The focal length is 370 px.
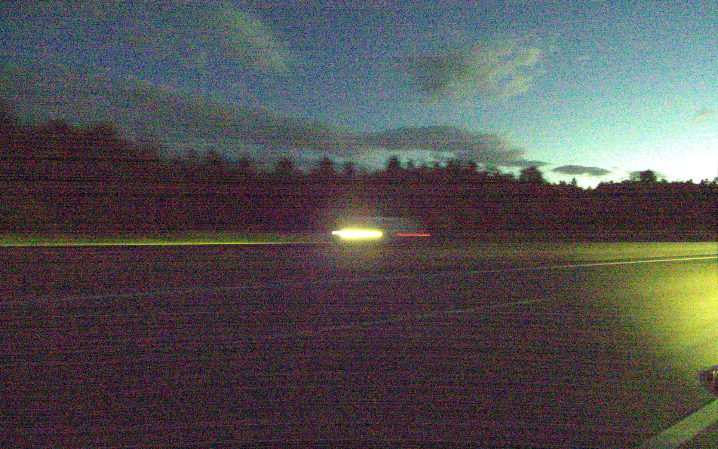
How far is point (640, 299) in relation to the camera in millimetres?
7735

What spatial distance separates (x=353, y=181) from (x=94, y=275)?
55125mm

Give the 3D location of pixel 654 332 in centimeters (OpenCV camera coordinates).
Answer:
(425, 147, 534)

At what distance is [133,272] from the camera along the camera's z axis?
819 centimetres

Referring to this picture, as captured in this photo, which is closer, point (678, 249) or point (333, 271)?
point (333, 271)

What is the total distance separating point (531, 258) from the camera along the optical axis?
1515 centimetres

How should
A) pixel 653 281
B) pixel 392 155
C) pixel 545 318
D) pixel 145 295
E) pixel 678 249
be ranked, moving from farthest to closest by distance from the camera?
pixel 392 155 > pixel 678 249 > pixel 653 281 > pixel 145 295 > pixel 545 318

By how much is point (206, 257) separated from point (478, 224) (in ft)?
175

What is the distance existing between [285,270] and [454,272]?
201 inches

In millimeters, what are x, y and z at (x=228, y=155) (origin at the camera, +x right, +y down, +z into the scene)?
(-18620, -9665, 51546)

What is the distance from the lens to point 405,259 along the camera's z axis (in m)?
12.0

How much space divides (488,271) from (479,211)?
5195 cm

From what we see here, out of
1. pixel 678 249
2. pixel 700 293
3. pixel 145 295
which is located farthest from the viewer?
pixel 678 249

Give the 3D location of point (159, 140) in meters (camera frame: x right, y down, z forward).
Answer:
(-25.82, -10.65, 46.93)

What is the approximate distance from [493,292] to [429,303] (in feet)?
6.85

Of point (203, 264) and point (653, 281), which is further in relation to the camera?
point (653, 281)

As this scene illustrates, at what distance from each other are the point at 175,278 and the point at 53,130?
149 ft

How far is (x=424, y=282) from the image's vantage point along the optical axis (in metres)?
9.36

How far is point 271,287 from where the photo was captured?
807cm

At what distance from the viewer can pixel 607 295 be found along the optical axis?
8.13m

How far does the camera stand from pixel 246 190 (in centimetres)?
5200

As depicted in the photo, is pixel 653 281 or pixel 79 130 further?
pixel 79 130

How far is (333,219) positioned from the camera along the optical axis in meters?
41.3
